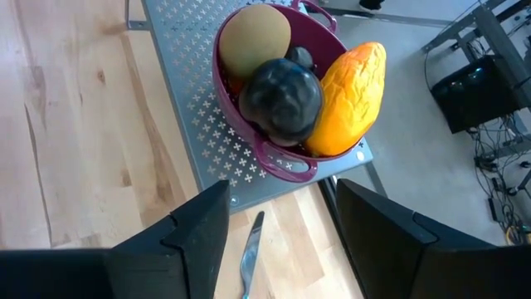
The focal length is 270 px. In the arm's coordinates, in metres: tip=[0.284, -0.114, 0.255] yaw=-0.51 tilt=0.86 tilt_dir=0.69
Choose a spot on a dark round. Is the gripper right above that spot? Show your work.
Dark round: pixel (281, 99)
Spot straight below the gripper: (188, 245)
Gap right in the picture ~ 0.011 m
Gap up in the picture ~ 0.066 m
Picture right, in the arm's axes = (cos(yaw), sin(yaw)) = (cos(-0.51), sin(-0.51)) = (0.873, -0.488)
Picture up, in the arm's axes = (-sin(yaw), cos(yaw)) = (0.488, 0.873)
Move = gap right * picture right + gap up * picture up = 0.011 * (0.873, -0.488) + 0.066 * (0.488, 0.873) = (0.042, 0.052) m
Goal = tip + move = (0.284, -0.114) + (0.042, 0.052) = (0.326, -0.062) m
Length of the move = sqrt(0.042**2 + 0.052**2) = 0.067 m
Lined up (within 0.02 m)? 0.067 >= 0.02, so no
